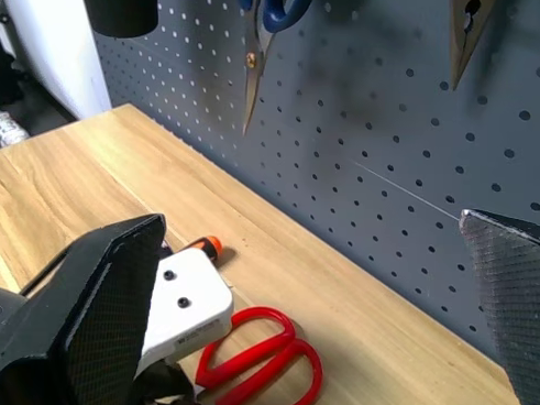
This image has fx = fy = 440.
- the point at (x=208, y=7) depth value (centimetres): 40.4
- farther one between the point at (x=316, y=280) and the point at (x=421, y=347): point at (x=316, y=280)
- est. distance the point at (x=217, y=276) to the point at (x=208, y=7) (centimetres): 28.4
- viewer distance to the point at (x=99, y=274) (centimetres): 7.1
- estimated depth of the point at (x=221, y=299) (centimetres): 22.1
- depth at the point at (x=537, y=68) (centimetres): 21.6
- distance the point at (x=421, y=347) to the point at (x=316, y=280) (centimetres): 10.1
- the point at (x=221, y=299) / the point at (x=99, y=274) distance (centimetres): 15.4
